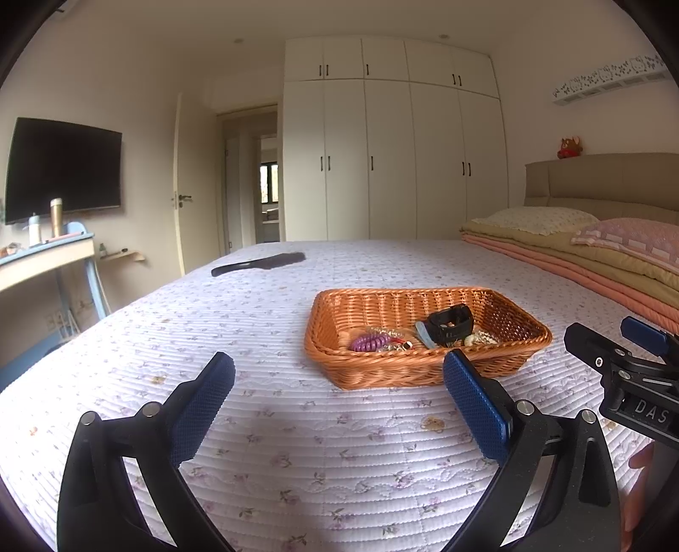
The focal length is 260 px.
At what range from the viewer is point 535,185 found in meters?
1.37

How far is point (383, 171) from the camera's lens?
6.642ft

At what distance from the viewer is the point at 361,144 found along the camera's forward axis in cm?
196.7

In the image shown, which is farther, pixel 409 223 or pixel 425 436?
pixel 409 223

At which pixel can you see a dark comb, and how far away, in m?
(259,263), 0.833 m

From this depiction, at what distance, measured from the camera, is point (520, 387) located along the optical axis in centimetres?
23.1

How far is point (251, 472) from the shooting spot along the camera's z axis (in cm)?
15.4

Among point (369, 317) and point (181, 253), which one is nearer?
point (369, 317)

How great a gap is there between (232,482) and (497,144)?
109.37 inches

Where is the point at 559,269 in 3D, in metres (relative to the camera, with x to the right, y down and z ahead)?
(0.801, -0.042, 0.698)

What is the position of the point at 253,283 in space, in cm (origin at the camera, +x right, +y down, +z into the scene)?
(-22.4, 0.5, 66.3)

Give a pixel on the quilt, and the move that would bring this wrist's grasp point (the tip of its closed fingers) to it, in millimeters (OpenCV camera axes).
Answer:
(297, 446), offset (-35, 104, 56)

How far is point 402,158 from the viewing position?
198.9cm

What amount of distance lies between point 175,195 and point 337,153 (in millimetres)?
1453

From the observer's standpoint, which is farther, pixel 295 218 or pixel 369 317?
pixel 295 218

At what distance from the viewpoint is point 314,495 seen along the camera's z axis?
0.14 m

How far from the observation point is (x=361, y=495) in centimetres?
13.9

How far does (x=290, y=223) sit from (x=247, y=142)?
235.1 cm

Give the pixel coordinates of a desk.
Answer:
(46, 259)

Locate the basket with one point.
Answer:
(335, 322)

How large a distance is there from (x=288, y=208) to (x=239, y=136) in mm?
2380
